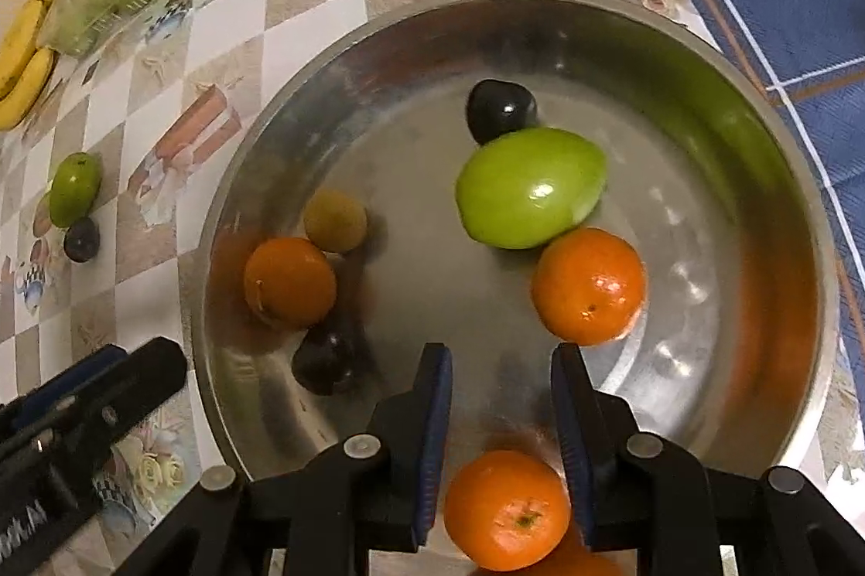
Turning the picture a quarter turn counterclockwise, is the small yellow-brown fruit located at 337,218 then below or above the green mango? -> Below
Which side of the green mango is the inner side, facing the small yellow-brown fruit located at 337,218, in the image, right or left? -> Left
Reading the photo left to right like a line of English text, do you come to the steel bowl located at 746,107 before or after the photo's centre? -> After
